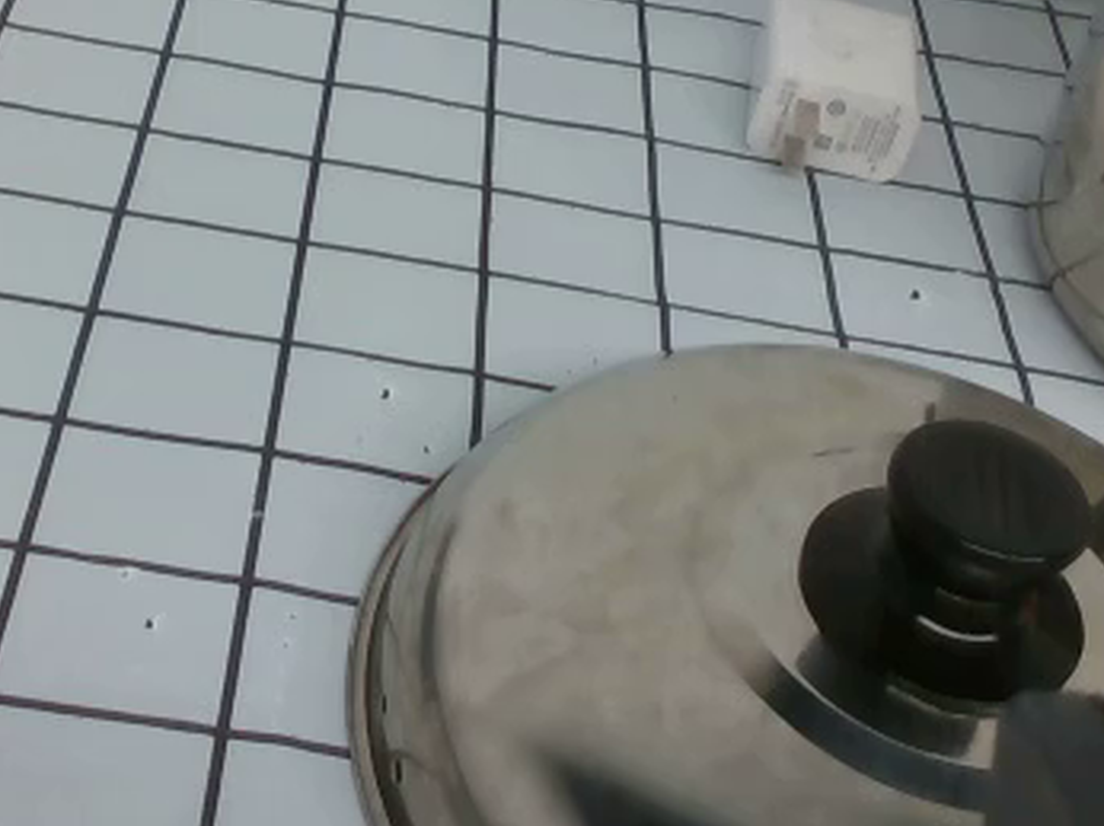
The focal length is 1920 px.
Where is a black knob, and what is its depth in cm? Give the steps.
Position in the image: (933, 588)
Edge pixels: (932, 694), (958, 421)
Apparent span = √((958 - 932)² + (694 - 421)²) = 274 px
True span ≈ 5.1 cm
Depth = focal length · true span / apparent span = 1920 · 5.1 / 274 = 35.7 cm
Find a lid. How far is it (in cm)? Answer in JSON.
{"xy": [700, 636], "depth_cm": 36.2}
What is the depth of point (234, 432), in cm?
46.2
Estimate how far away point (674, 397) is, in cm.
43.3
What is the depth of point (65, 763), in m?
0.380
